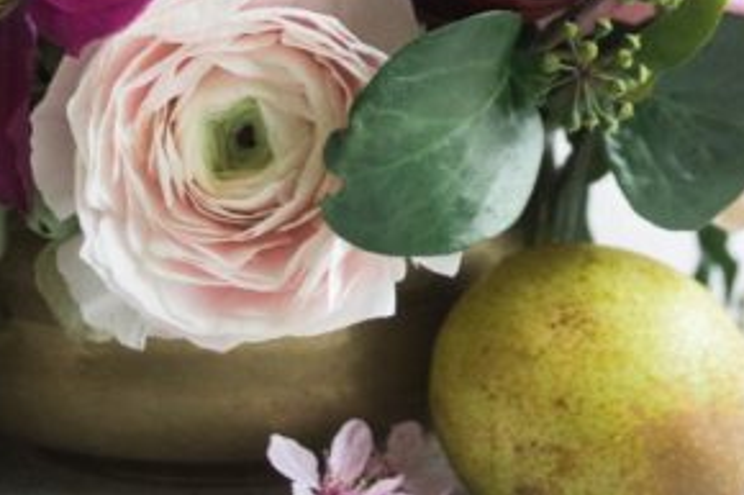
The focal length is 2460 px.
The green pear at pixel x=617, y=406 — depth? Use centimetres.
55.0 centimetres
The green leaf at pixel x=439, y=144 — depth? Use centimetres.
52.4 centimetres
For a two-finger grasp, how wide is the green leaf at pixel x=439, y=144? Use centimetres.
5.8 centimetres
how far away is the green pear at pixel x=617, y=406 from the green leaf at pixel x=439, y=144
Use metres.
0.076 metres
